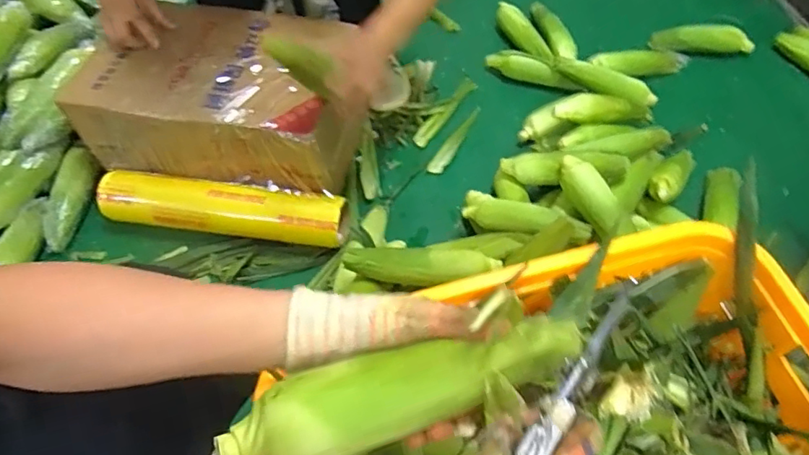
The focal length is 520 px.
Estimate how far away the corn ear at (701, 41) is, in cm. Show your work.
Edges: (648, 42), (753, 42)
Physical size ≈ 25.9 cm
Size in pixels = 753 - 648 = 105 px
Depth = focal length * physical size / size in pixels = 520 * 25.9 / 105 = 128.3 cm
